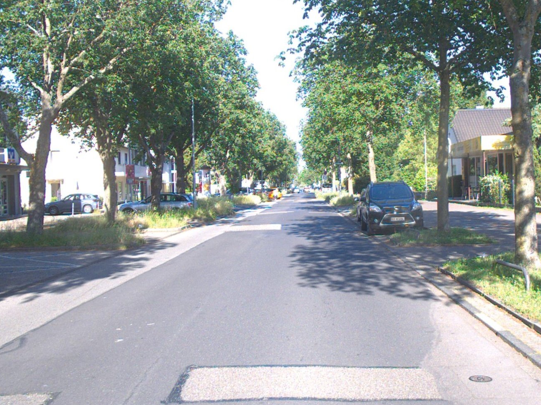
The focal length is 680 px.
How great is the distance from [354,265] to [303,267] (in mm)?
1089

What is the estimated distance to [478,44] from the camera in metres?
16.9

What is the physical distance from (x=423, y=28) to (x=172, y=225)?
47.2 feet

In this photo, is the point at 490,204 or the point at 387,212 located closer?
the point at 387,212

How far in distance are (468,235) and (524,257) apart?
6479mm

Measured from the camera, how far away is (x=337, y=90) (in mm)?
33790

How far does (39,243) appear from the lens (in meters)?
20.3

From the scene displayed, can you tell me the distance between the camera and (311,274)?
1187 centimetres

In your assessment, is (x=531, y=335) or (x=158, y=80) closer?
(x=531, y=335)

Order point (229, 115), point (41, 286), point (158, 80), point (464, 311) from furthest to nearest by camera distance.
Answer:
point (229, 115)
point (158, 80)
point (41, 286)
point (464, 311)

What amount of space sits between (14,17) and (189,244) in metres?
8.66

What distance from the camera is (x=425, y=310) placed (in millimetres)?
8371

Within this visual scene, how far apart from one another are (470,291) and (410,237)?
26.6 ft

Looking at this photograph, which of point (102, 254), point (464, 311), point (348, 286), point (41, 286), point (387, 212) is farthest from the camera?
point (387, 212)

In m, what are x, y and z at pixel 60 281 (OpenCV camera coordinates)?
(-3.80, 1.37, 12.69)

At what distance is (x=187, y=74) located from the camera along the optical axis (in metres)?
28.7

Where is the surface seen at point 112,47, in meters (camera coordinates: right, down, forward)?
(-4.96, -4.67, 21.72)

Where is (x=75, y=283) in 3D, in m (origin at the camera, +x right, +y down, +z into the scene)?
(-3.42, 1.36, 12.27)

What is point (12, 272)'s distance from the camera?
14.5m

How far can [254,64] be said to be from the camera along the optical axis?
45.3 meters

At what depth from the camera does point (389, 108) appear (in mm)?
35949

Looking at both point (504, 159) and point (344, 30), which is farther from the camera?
point (504, 159)

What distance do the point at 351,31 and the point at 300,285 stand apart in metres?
9.16
